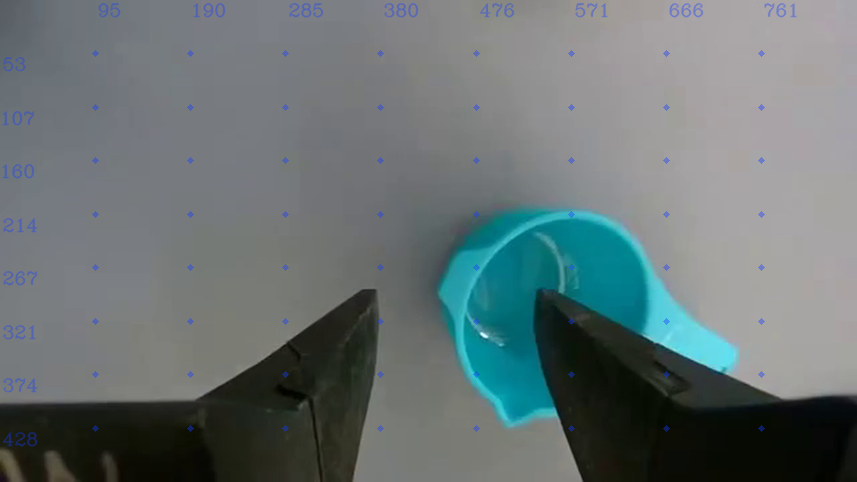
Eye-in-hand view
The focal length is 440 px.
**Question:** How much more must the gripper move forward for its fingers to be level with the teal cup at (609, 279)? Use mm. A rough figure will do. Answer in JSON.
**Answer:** {"answer_mm": 52}

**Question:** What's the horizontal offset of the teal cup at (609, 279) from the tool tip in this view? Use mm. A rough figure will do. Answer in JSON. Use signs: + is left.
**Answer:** {"left_mm": -58}

